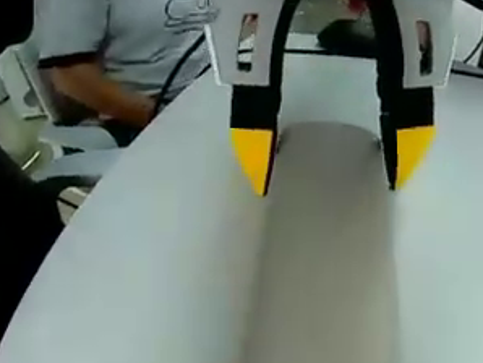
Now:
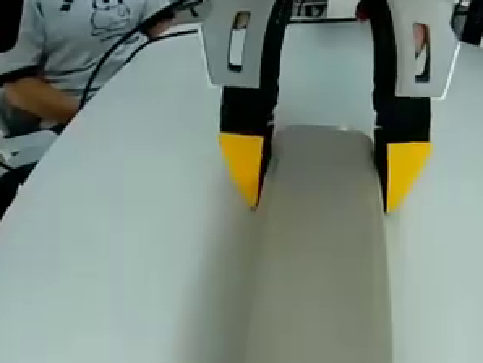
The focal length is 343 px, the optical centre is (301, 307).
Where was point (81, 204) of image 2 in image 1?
[134, 322]
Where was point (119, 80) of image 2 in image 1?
[189, 99]
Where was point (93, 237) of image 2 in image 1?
out of view
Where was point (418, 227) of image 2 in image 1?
out of view
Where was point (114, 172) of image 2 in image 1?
[181, 275]
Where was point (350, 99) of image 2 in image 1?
out of view
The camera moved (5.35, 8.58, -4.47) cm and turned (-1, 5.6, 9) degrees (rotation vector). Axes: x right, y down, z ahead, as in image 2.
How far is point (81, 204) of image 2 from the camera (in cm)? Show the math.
Match in image 1: (134, 322)
Lens distortion: too large to triangulate
Depth ≈ 18.5 cm
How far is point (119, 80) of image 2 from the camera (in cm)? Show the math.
Match in image 1: (189, 99)
Lens distortion: too large to triangulate
Depth ≈ 28.0 cm
